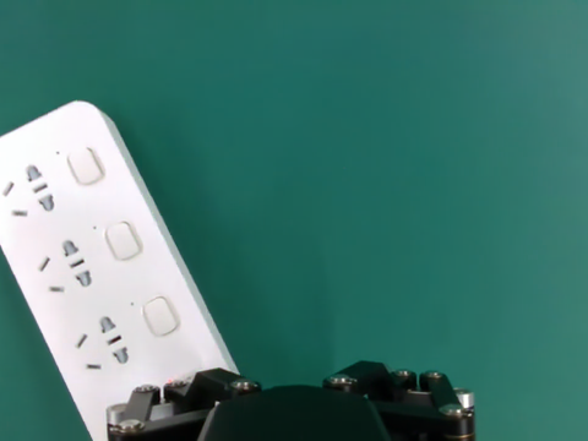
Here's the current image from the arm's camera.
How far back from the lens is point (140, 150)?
about 10.0 in
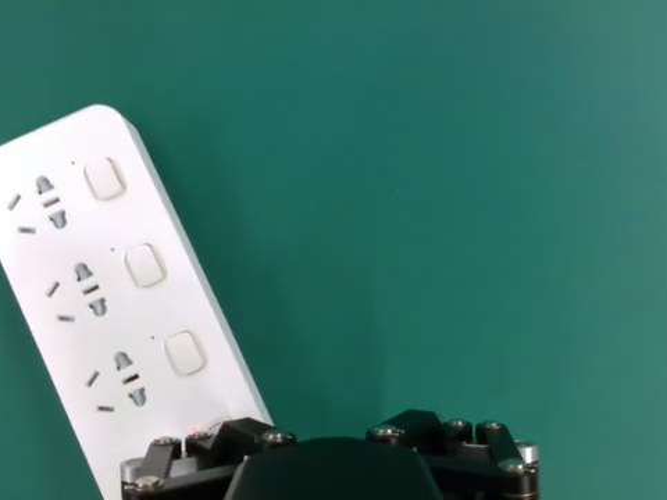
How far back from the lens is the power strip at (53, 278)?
about 10.8 in
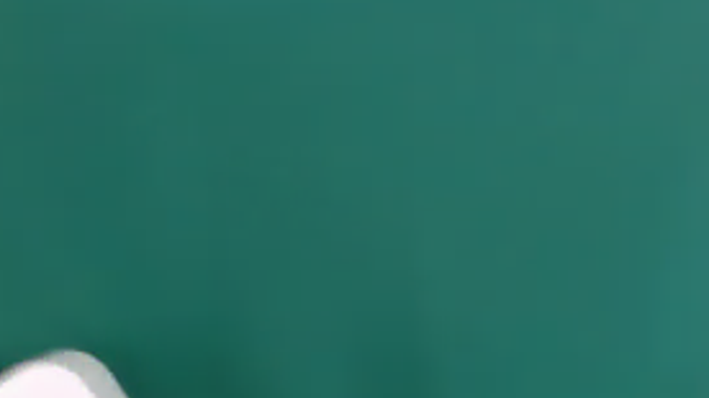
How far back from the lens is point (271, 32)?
about 11.7 in
